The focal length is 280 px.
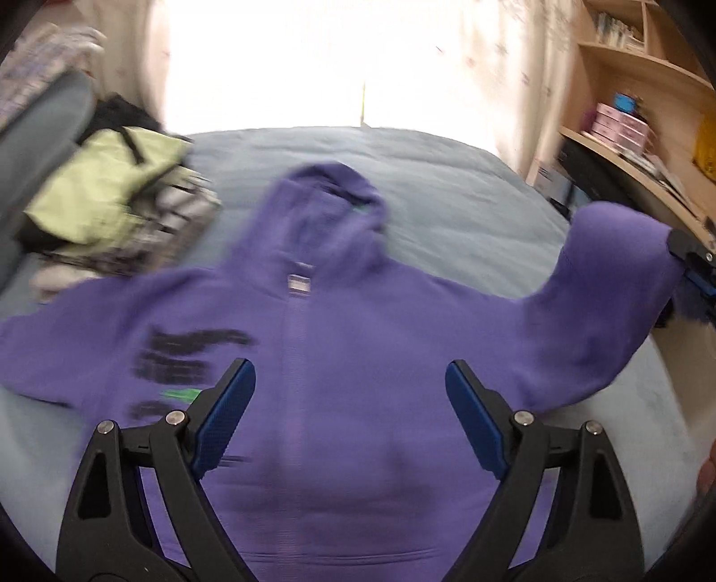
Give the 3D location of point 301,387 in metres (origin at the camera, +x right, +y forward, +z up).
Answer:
(-0.046, 0.236, -0.093)

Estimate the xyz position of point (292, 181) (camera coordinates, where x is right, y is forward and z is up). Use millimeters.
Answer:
(-107, 469, 187)

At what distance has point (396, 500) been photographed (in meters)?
0.174

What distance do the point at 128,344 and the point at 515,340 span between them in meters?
0.468

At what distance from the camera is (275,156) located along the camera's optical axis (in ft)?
2.198

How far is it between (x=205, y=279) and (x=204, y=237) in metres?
0.121

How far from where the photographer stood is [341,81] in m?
1.132

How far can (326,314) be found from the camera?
0.300 metres

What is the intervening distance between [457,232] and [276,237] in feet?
1.023

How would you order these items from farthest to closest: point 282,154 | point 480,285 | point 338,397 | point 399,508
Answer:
1. point 282,154
2. point 480,285
3. point 338,397
4. point 399,508

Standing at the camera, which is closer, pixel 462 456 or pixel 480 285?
pixel 462 456

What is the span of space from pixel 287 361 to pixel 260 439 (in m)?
0.081

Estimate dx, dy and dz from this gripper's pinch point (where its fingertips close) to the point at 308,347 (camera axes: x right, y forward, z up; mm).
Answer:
(-42, 137, -27)

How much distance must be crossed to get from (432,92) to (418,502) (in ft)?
4.952

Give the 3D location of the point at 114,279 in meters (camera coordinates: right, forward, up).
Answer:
(-0.318, 0.269, 0.007)

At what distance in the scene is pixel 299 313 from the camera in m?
0.298

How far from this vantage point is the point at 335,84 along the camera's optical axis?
1142 millimetres

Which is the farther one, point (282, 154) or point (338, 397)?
point (282, 154)

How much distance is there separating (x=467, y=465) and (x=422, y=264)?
27.8 cm

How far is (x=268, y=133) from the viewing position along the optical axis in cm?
85.4

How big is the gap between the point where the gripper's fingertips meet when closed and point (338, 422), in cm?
12.0

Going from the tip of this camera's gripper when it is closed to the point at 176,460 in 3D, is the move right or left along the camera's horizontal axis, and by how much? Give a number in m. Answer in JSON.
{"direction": "left", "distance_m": 0.044}

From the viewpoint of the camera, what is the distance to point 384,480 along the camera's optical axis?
0.187 meters

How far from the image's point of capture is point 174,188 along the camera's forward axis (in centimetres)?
34.2

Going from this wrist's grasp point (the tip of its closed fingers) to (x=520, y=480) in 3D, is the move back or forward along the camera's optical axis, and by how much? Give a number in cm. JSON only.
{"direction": "back", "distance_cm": 8.6}

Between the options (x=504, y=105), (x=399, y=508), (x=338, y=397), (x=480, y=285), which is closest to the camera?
(x=399, y=508)

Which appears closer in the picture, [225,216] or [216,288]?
[216,288]
